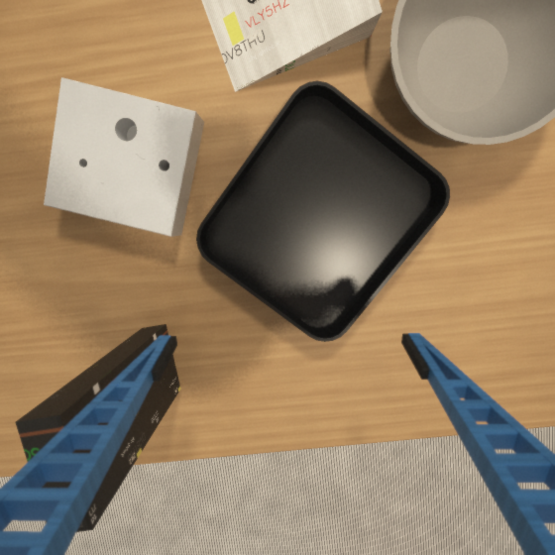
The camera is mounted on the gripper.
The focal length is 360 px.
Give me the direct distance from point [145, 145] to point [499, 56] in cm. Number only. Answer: 18.8
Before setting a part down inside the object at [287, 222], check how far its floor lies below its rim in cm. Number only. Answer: 1.5
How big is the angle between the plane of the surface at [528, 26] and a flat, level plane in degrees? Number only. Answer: 47
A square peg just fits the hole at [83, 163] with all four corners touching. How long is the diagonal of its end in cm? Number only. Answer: 0.4
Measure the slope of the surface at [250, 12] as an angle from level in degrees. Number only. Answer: 16
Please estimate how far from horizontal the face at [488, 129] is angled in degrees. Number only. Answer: 58
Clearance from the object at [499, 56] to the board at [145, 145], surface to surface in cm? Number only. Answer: 9.5
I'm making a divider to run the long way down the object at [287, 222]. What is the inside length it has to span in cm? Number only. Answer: 10.5
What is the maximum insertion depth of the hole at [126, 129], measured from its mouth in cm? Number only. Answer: 1.4
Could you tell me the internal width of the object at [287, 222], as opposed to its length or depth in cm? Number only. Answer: 9.4
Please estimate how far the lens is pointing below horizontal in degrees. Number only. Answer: 81
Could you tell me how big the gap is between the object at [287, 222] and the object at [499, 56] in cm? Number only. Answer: 1.1
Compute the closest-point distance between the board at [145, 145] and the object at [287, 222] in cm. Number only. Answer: 1.2
